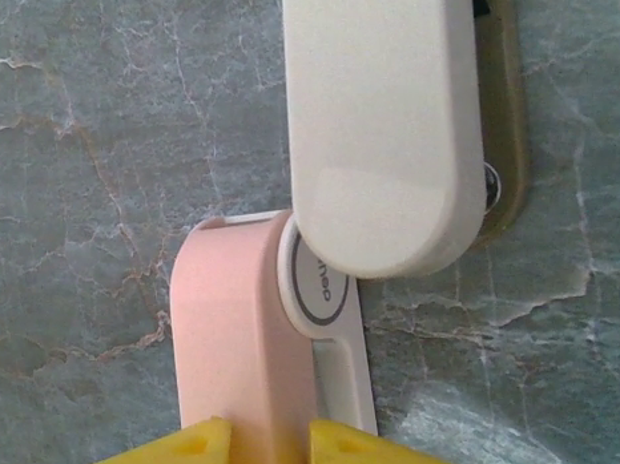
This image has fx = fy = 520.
**Question:** From where this photo was taken, how far away is the surface at (591, 383)?
**Answer:** 9.3cm

**Question:** Is the surface at (15, 415) nearer the camera than the surface at (502, 109) is?
**Answer:** no

**Question:** Does the camera see the surface at (63, 96) at a greater distance than the surface at (182, 351)?
**Answer:** yes

